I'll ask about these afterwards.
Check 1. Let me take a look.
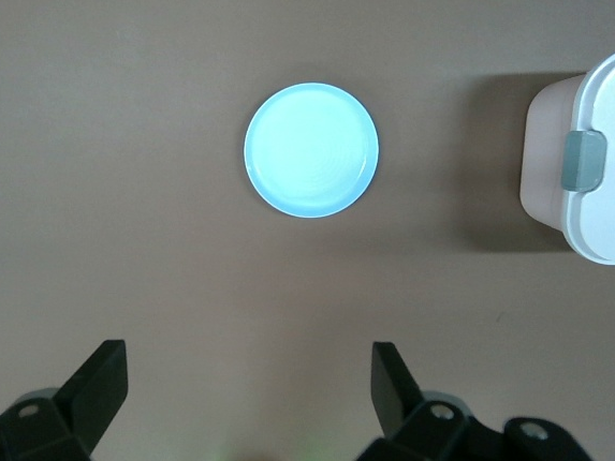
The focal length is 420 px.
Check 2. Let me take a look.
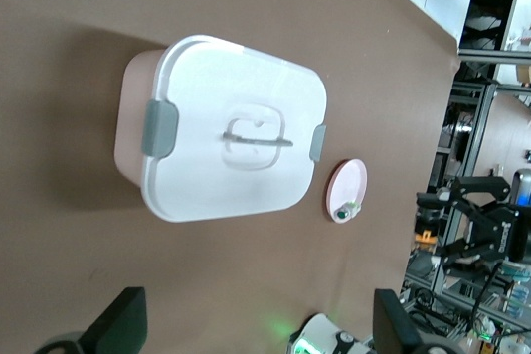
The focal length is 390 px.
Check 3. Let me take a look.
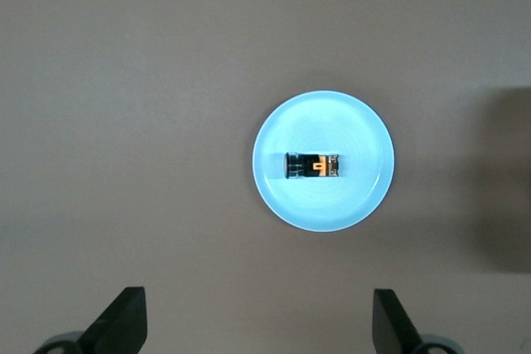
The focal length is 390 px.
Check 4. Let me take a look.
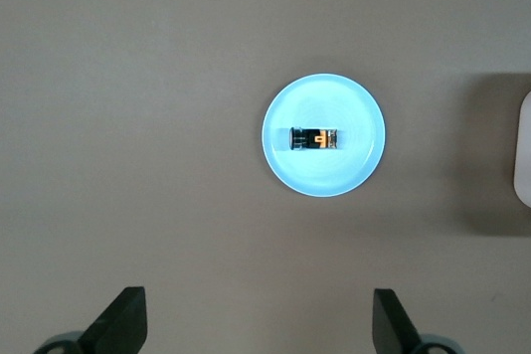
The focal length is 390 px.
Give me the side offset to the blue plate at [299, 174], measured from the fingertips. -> Just about 3 cm to the right.
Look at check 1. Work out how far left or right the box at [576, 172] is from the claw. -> 33 cm to the right or so.
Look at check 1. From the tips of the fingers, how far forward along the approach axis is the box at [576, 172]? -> Approximately 29 cm.
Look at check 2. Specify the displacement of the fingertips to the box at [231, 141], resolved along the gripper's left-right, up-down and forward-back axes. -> The box at [231, 141] is 6 cm to the left, 6 cm up and 37 cm forward.
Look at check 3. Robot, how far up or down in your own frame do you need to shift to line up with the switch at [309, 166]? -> The switch at [309, 166] is 3 cm up.
